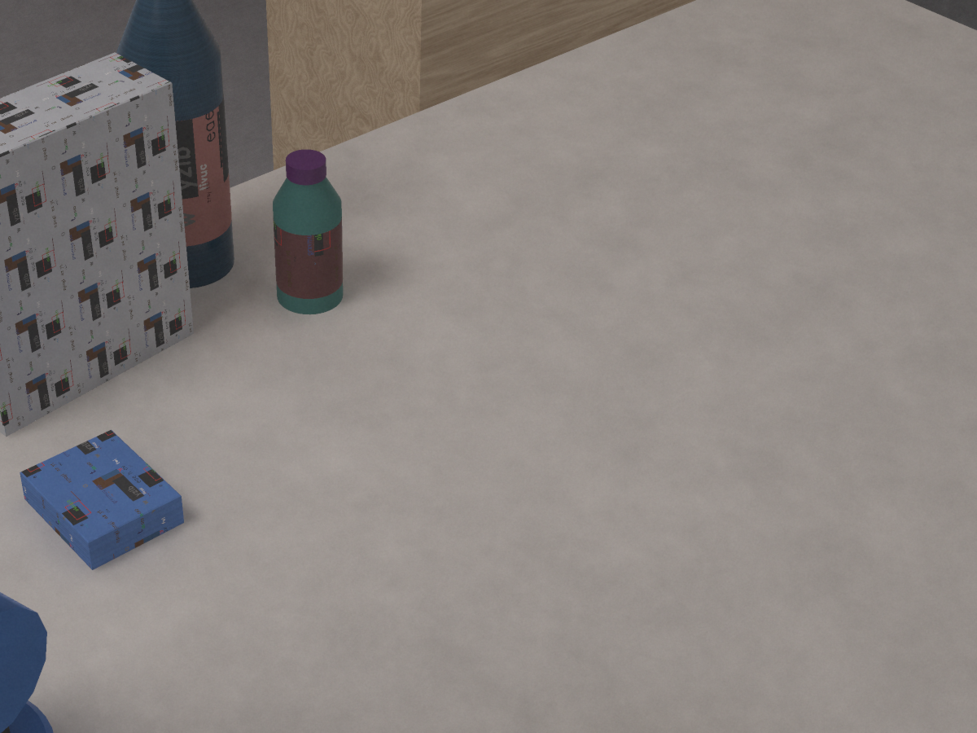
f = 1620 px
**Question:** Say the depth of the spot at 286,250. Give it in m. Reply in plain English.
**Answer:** Relative to the camera, the spot at 286,250 sits at a depth of 1.23 m.

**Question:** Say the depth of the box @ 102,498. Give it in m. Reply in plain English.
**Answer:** Relative to the camera, the box @ 102,498 sits at a depth of 1.05 m.

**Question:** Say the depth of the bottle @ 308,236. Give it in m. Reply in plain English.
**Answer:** Relative to the camera, the bottle @ 308,236 sits at a depth of 1.21 m.

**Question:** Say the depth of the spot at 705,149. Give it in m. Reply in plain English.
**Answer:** Relative to the camera, the spot at 705,149 sits at a depth of 1.48 m.

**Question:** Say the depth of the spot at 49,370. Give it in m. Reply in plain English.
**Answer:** Relative to the camera, the spot at 49,370 sits at a depth of 1.13 m.

